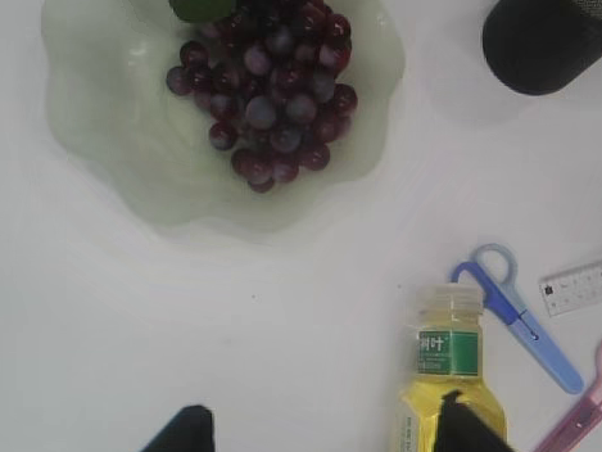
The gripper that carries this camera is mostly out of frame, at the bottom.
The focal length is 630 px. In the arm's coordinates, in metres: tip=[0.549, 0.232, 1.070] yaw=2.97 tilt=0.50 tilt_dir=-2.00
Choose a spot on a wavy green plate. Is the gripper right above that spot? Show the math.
Wavy green plate: pixel (122, 139)
Going straight down, the gripper lands at: (254, 381)
Offset right in the image ≈ -0.088 m
Offset up in the image ≈ 0.155 m
Image right, in the arm's axes = (cos(yaw), sin(yaw)) = (cos(2.97), sin(2.97)) = (-0.985, 0.171)
Image up, in the arm's axes = (-sin(yaw), cos(yaw)) = (-0.171, -0.985)
Move = offset right * image right + offset up * image up = -0.088 * (-0.985, 0.171) + 0.155 * (-0.171, -0.985) = (0.060, -0.168) m
Goal = tip + move = (0.549, 0.232) + (0.060, -0.168) = (0.609, 0.064) m
Length of the move = sqrt(0.060^2 + (-0.168)^2) = 0.178 m
Lined up (within 0.02 m)? 0.178 >= 0.02, so no
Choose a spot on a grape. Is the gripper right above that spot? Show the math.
Grape: pixel (268, 104)
Going straight down, the gripper lands at: (254, 381)
Offset right in the image ≈ 0.003 m
Offset up in the image ≈ 0.165 m
Image right, in the arm's axes = (cos(yaw), sin(yaw)) = (cos(2.97), sin(2.97)) = (-0.985, 0.171)
Image up, in the arm's axes = (-sin(yaw), cos(yaw)) = (-0.171, -0.985)
Move = offset right * image right + offset up * image up = 0.003 * (-0.985, 0.171) + 0.165 * (-0.171, -0.985) = (-0.031, -0.162) m
Goal = tip + move = (0.549, 0.232) + (-0.031, -0.162) = (0.518, 0.070) m
Length of the move = sqrt((-0.031)^2 + (-0.162)^2) = 0.165 m
Lined up (within 0.02 m)? 0.165 >= 0.02, so no
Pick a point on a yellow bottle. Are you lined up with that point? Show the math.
Yellow bottle: pixel (422, 421)
Going straight down, the gripper lands at: (254, 381)
Offset right in the image ≈ 0.099 m
Offset up in the image ≈ -0.021 m
Image right, in the arm's axes = (cos(yaw), sin(yaw)) = (cos(2.97), sin(2.97)) = (-0.985, 0.171)
Image up, in the arm's axes = (-sin(yaw), cos(yaw)) = (-0.171, -0.985)
Move = offset right * image right + offset up * image up = 0.099 * (-0.985, 0.171) + (-0.021) * (-0.171, -0.985) = (-0.094, 0.038) m
Goal = tip + move = (0.549, 0.232) + (-0.094, 0.038) = (0.455, 0.270) m
Length of the move = sqrt((-0.094)^2 + 0.038^2) = 0.101 m
Lined up (within 0.02 m)? 0.101 >= 0.02, so no
